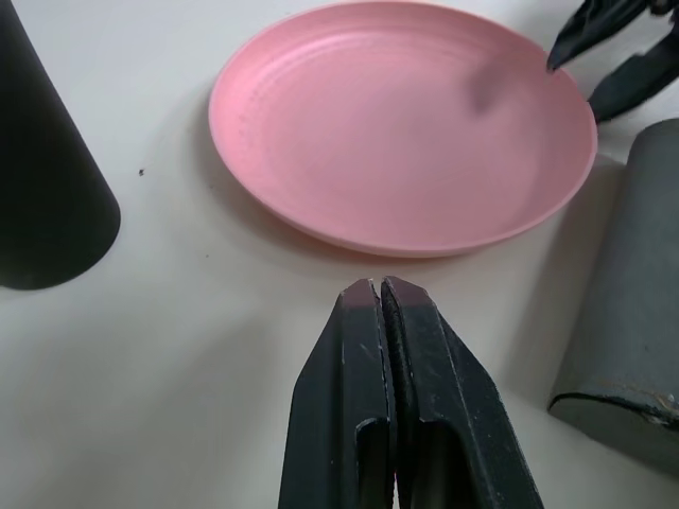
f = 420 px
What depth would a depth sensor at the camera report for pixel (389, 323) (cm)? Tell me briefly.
Approximately 7.6 centimetres.
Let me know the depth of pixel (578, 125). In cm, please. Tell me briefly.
Estimated at 21.0 centimetres.
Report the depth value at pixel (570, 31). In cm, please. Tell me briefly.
Pixel (570, 31) sits about 21.8 centimetres away.
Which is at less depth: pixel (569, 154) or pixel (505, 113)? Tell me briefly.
It's pixel (569, 154).
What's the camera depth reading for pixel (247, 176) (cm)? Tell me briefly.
20.1 centimetres, roughly.
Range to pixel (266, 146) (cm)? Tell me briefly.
Roughly 22.3 centimetres from the viewpoint.
